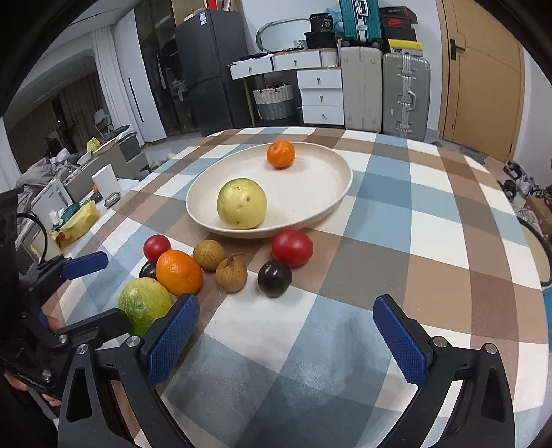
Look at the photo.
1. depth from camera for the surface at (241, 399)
I'd estimate 10.8 cm.
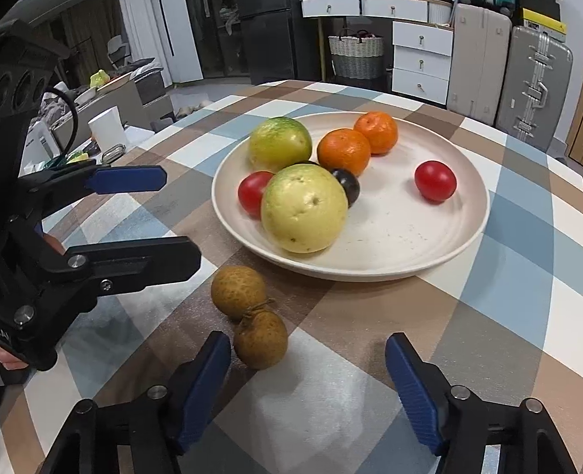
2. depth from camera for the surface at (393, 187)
I'd estimate 20.7 cm.
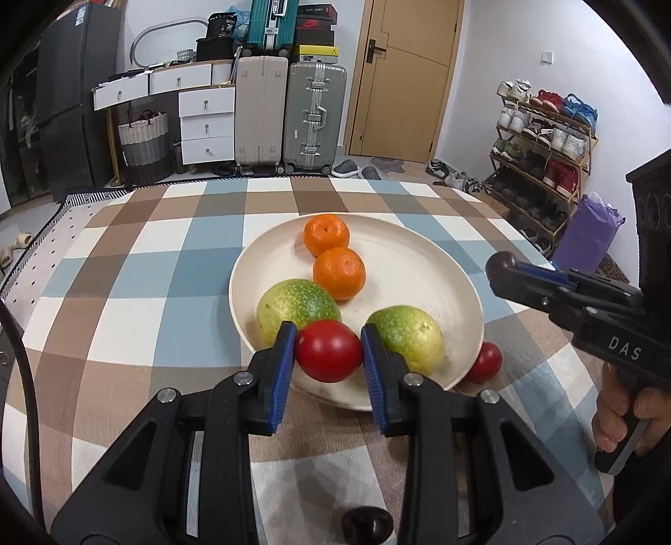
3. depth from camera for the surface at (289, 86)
I'd estimate 143.7 cm.
